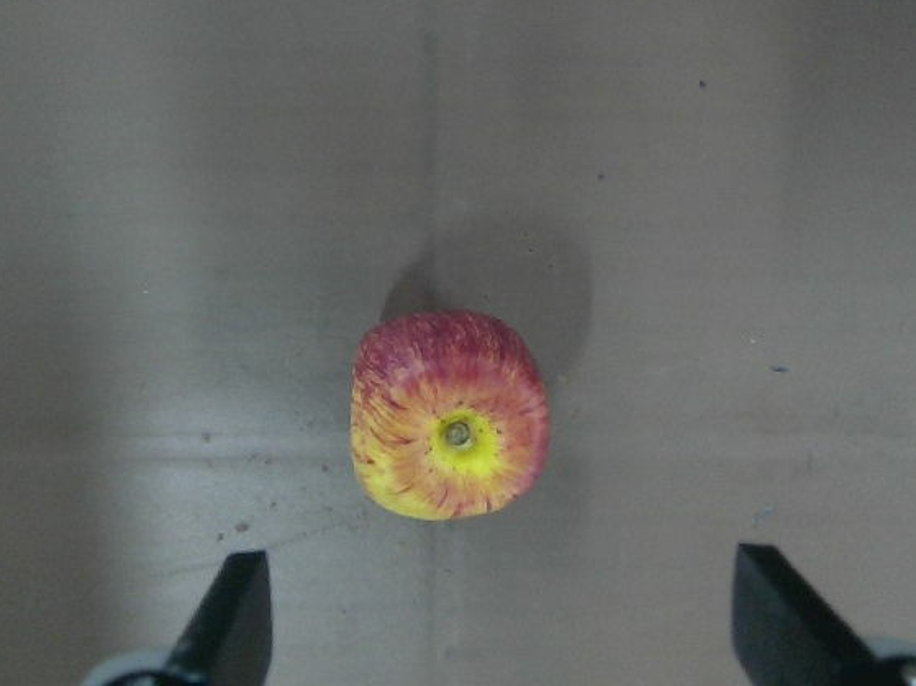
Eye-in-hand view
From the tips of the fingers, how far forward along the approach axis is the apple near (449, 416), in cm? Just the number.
8.0
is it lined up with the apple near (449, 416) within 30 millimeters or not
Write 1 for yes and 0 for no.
1
